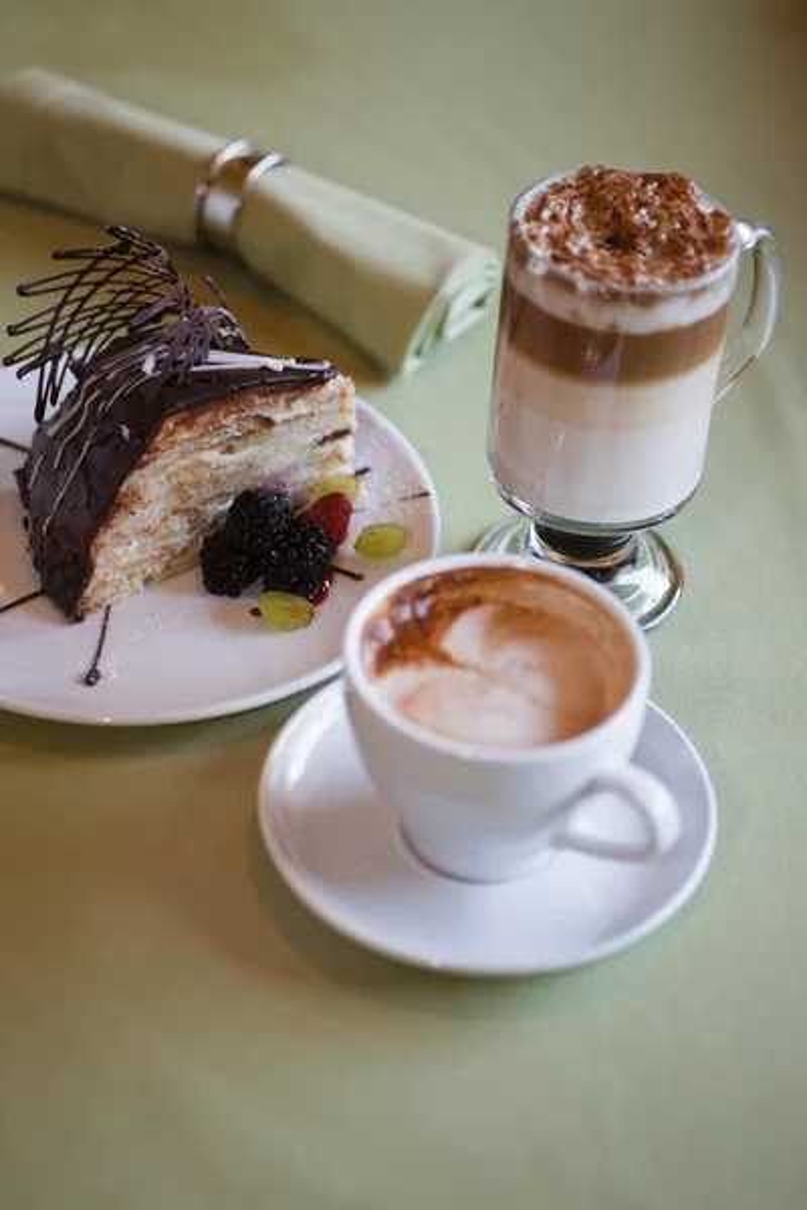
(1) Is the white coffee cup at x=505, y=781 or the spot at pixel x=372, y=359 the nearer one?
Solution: white coffee cup at x=505, y=781
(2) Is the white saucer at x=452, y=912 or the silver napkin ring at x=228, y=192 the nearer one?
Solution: white saucer
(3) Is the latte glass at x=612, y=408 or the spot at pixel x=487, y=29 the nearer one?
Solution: latte glass at x=612, y=408
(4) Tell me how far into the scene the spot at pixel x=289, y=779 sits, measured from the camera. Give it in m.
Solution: 0.664
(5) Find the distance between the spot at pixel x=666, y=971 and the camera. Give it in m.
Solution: 0.638
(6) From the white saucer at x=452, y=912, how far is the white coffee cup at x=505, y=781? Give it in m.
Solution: 0.055
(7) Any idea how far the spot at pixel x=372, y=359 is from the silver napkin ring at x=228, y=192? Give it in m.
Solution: 0.104
